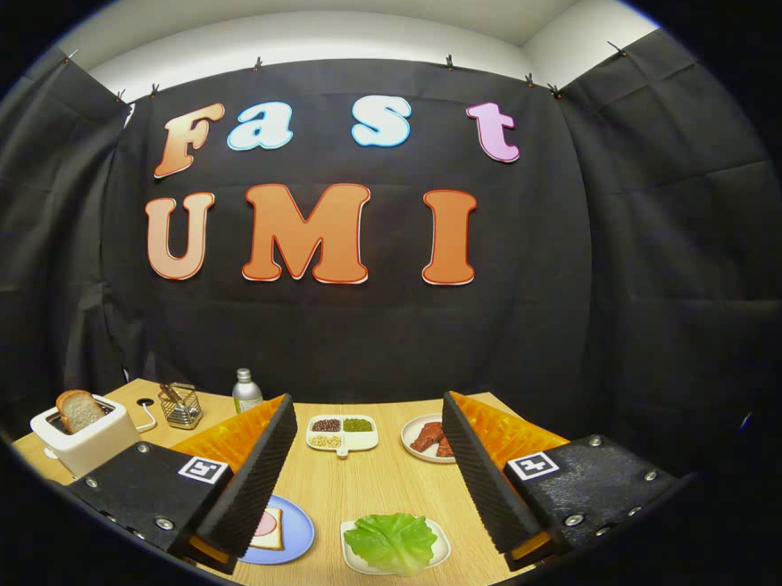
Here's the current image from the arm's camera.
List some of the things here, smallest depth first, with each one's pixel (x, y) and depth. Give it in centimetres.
metal wire basket: [181, 408], 49.5 cm
silver bottle: [246, 394], 50.7 cm
white divided tray: [350, 441], 53.5 cm
cooked meat piece: [431, 433], 55.2 cm
orange letter sign: [334, 222], 79.6 cm
orange letter sign: [192, 128], 80.6 cm
orange letter sign: [448, 265], 81.6 cm
orange letter sign: [159, 211], 81.8 cm

